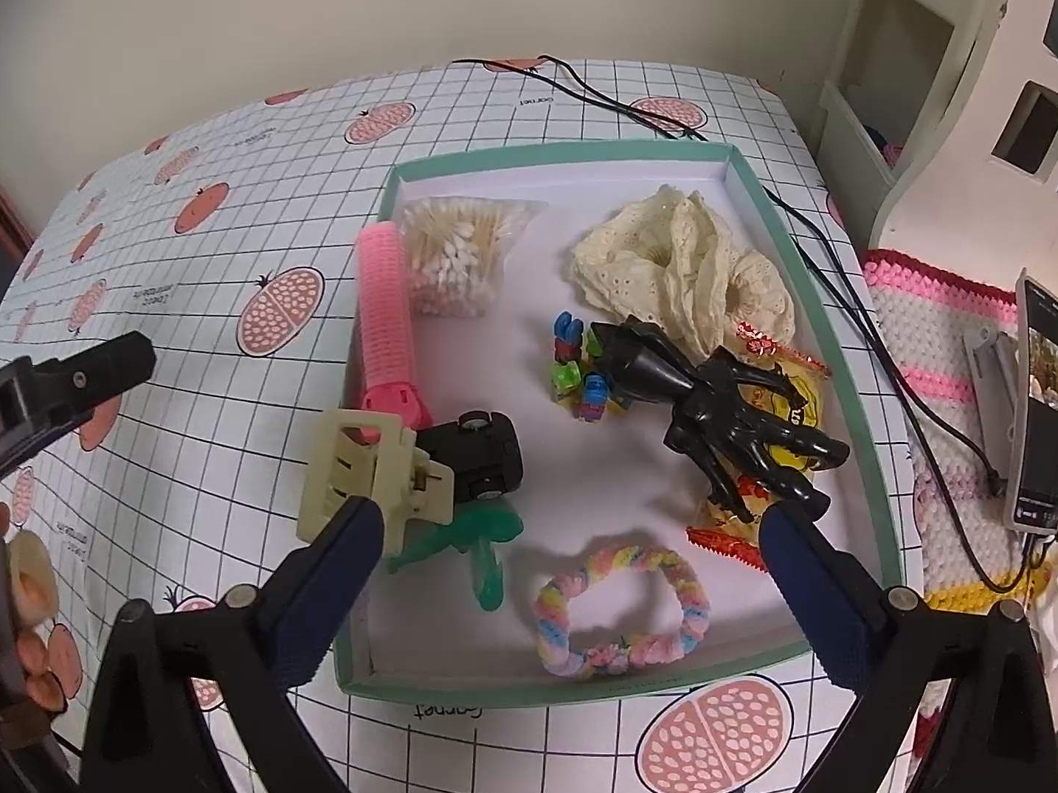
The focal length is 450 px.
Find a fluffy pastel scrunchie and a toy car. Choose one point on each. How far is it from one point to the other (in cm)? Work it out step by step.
Fluffy pastel scrunchie: pixel (626, 654), depth ≈ 14.5 cm
Toy car: pixel (479, 445), depth ≈ 17.4 cm
Offset in the image plane ≈ 9.6 cm
Depth offset = 17.4 - 14.5 = 2.9 cm
Straight-line distance = √(offset in the image plane² + depth offset²) = √(9.6² + 2.9²) = 10.0 cm
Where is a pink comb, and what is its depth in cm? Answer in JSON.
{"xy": [384, 315], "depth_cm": 19.1}
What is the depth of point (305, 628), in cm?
6.3
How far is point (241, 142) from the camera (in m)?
0.36
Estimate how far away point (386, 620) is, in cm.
16.3
